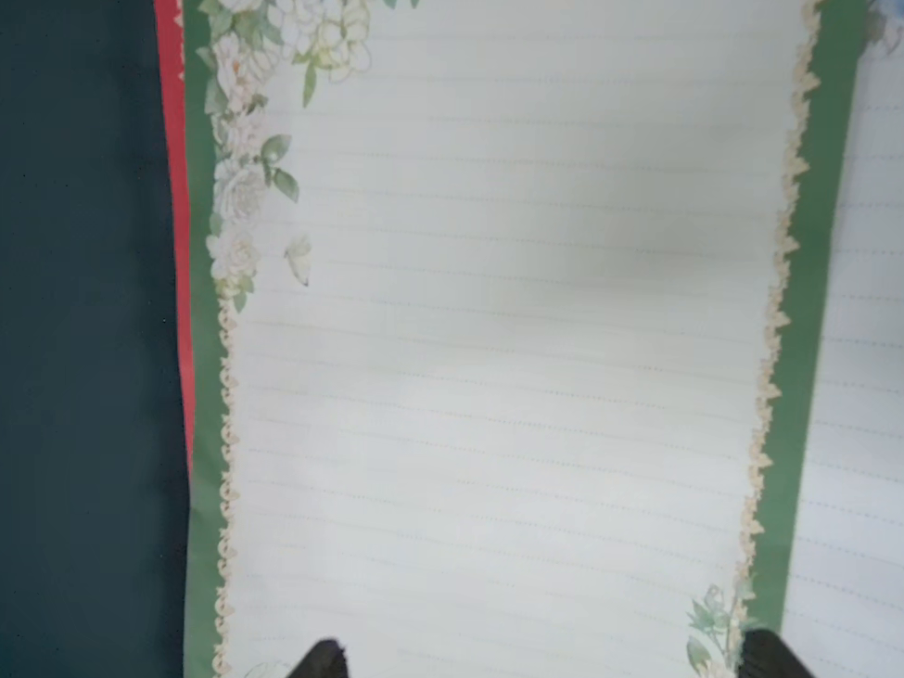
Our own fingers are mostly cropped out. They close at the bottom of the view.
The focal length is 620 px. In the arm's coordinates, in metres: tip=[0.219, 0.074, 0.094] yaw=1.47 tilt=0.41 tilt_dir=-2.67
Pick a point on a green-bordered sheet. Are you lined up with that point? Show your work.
Green-bordered sheet: pixel (517, 94)
Spot straight below the gripper: (601, 488)
Gap right in the image ≈ -0.022 m
Gap up in the image ≈ 0.093 m
Image right, in the arm's axes = (cos(yaw), sin(yaw)) = (cos(1.47), sin(1.47)) = (0.101, 0.995)
Image up, in the arm's axes = (-sin(yaw), cos(yaw)) = (-0.995, 0.101)
Move = gap right × image right + gap up × image up = -0.022 × (0.101, 0.995) + 0.093 × (-0.995, 0.101) = (-0.095, -0.012) m
Goal = tip + move = (0.219, 0.074) + (-0.095, -0.012) = (0.124, 0.062) m
Length of the move = √((-0.095)² + (-0.012)²) = 0.096 m
Lined up (within 0.02 m)? 0.096 ≥ 0.02, so no
